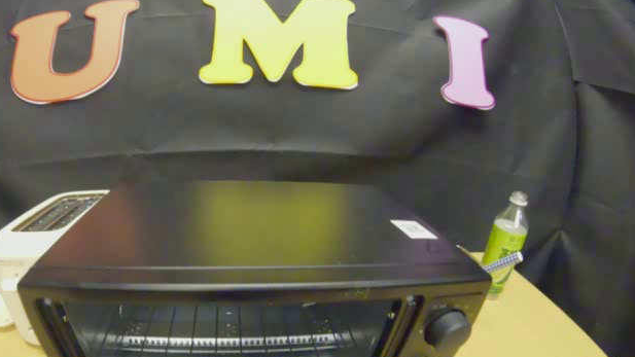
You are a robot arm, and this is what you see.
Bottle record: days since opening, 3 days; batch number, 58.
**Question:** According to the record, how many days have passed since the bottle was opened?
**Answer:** According to the record, 3 days have passed since the bottle was opened.

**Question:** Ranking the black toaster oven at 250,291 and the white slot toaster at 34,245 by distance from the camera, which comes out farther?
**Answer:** white slot toaster

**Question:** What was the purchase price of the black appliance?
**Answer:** The photo cannot show that.

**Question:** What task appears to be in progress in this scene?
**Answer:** No task is clearly under way; the camera simply appears to be viewing kitchen appliances on a table.

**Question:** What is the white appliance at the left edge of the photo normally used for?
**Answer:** It is normally used for toasting slices of bread.

